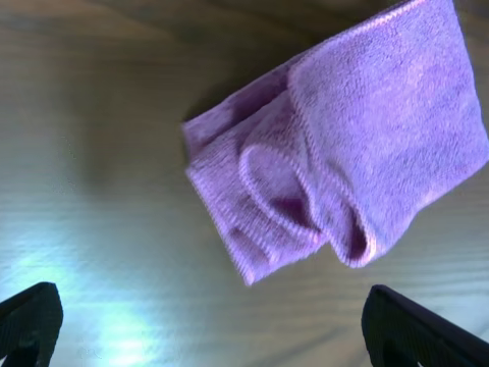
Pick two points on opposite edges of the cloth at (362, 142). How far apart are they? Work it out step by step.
Real size ≈ 16.4 cm
Edge pixels: (215, 222), (473, 83)
Size in the image = √((473 - 215)² + (222 - 83)²) = 293 px
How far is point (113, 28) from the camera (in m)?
0.164
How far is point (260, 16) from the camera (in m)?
0.183
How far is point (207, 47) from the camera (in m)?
0.178
